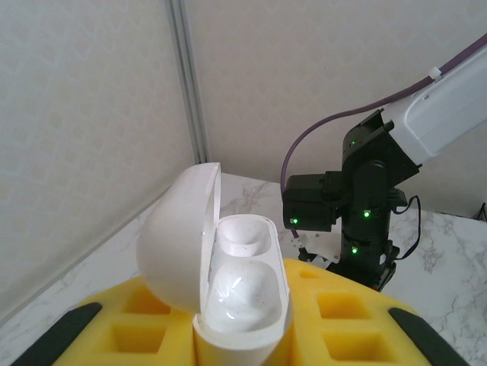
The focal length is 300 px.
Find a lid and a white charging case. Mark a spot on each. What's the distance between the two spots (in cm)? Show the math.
Lid: pixel (176, 238), depth ~ 5.5 cm
White charging case: pixel (215, 268), depth ~ 7.1 cm
Offset in the image plane ~ 1.2 cm
Depth offset = 7.1 - 5.5 = 1.6 cm
Total distance = sqrt(offset in the image plane**2 + depth offset**2) = sqrt(1.2**2 + 1.6**2) = 2.0 cm
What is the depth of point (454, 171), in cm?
62.9
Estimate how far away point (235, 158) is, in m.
0.892
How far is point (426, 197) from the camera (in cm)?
68.4
